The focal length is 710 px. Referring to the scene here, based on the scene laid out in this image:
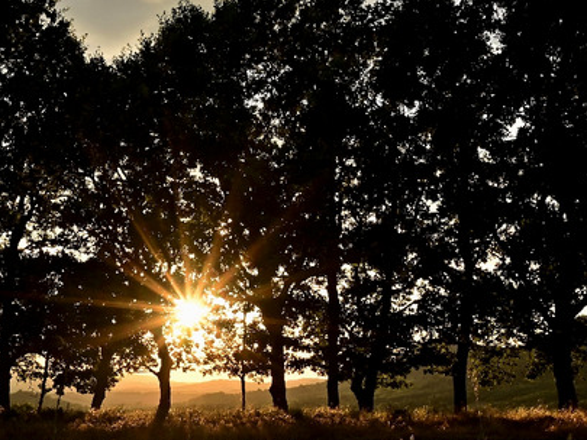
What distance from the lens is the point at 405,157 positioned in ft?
93.4

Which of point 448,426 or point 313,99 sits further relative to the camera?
point 313,99

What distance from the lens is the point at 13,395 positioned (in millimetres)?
43590

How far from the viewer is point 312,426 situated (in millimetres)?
20864

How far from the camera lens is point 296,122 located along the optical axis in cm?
2697

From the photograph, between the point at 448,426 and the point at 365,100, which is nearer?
the point at 448,426

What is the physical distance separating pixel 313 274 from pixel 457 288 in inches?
219

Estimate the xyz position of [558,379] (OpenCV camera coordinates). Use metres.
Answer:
(10.17, 6.33, 29.20)

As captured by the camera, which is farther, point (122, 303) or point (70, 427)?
point (122, 303)

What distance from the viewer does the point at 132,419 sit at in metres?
21.4

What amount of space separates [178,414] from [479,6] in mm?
19524

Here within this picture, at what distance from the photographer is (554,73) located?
28.8 metres

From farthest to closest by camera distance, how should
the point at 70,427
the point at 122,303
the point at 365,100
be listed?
the point at 365,100, the point at 122,303, the point at 70,427

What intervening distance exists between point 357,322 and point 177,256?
8.38m

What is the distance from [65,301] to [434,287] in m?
14.1

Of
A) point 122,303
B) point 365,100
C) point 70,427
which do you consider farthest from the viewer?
point 365,100

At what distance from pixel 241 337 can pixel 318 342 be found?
133 inches

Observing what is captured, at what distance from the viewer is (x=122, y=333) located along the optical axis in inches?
979

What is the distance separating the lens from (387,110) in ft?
94.7

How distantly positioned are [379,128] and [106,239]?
439 inches

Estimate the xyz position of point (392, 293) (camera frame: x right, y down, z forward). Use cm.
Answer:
(376, 295, 2881)

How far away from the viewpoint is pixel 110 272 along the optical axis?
81.6ft

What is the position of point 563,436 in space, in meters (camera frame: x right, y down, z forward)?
(7.41, 6.11, 20.82)
